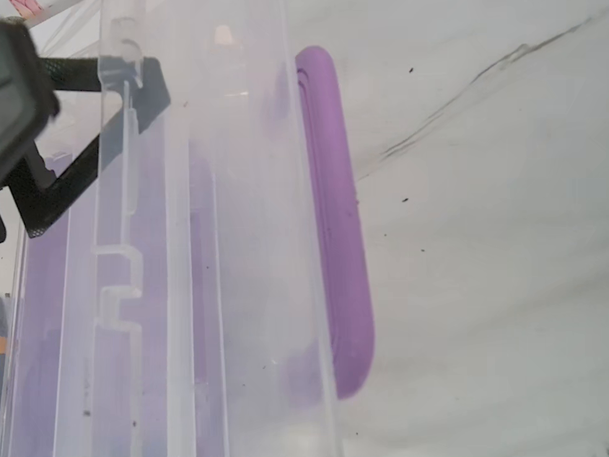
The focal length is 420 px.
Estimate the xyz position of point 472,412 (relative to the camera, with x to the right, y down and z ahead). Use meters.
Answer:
(0.084, 0.093, 0.258)

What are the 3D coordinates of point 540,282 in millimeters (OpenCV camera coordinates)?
(117, 28, 269)

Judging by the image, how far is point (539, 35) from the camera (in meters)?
0.308

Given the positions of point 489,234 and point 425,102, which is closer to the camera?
point 489,234

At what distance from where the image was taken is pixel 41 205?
13.7 centimetres

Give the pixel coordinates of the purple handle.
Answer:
(336, 223)

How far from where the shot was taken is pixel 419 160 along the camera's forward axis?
1.005ft

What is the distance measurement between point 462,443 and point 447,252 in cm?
9.9

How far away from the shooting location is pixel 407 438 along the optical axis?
0.261 meters

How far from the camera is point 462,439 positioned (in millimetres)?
255

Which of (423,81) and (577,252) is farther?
(423,81)

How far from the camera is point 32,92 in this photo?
0.180 ft

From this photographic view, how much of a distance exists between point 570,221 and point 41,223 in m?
0.267

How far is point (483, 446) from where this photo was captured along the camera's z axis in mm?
252

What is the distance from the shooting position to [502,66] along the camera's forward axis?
309 mm

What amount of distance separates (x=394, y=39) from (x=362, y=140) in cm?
7.2

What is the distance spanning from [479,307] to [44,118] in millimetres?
258

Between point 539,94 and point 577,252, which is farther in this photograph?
point 539,94
